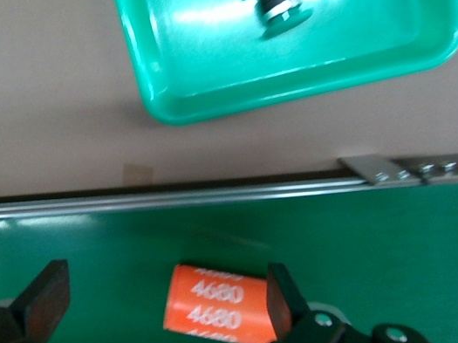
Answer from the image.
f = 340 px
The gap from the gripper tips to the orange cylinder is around 0.100 meters.
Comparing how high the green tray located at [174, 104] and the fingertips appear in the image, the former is higher.
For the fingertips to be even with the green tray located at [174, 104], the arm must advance 0.141 meters.
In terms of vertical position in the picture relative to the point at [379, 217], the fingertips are further down.
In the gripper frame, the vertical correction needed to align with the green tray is 0.082 meters up.
